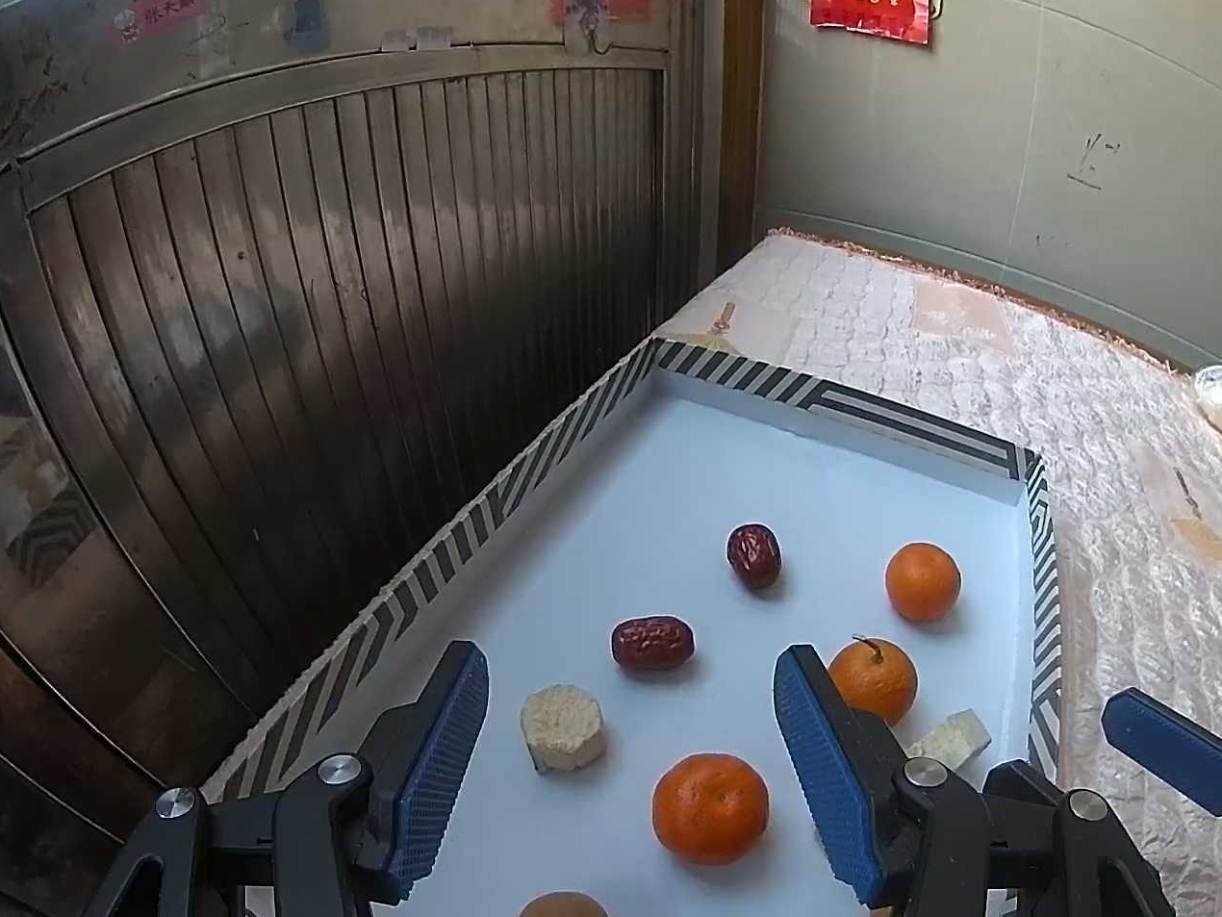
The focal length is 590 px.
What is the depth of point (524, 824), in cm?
16.6
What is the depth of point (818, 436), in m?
0.307
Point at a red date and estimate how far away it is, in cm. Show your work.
Location: (649, 640)
Edge pixels: (611, 642), (694, 642)
Apparent size = 694 − 611 = 83 px
Actual size ≈ 2.9 cm
Depth = focal length × actual size ÷ apparent size = 590 × 2.9 ÷ 83 = 20.6 cm
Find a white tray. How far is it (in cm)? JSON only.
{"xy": [612, 522], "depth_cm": 26.3}
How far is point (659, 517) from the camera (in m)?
0.265
